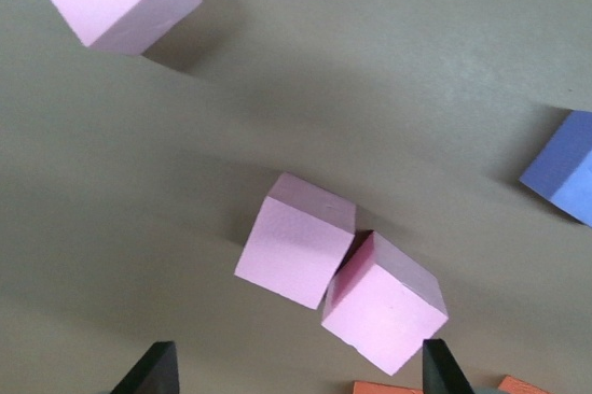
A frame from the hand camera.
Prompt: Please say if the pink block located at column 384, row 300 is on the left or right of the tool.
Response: Right, as far as I can tell.

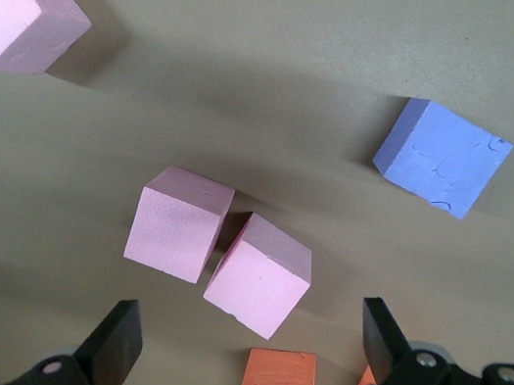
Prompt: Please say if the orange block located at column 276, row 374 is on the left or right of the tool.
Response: Right, as far as I can tell.

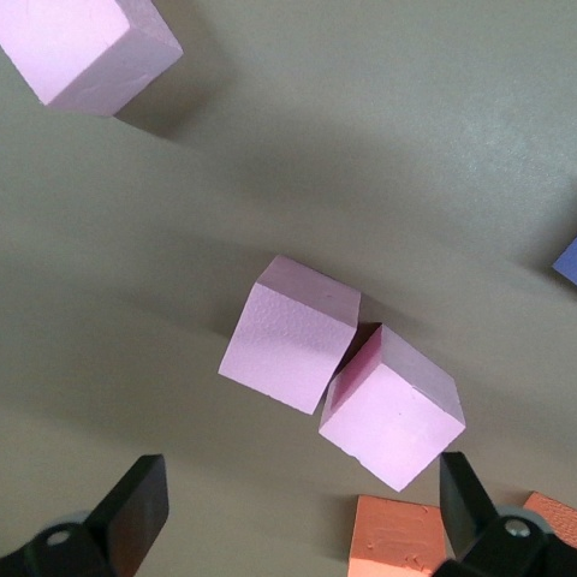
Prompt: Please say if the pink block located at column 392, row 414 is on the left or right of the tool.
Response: Right, as far as I can tell.

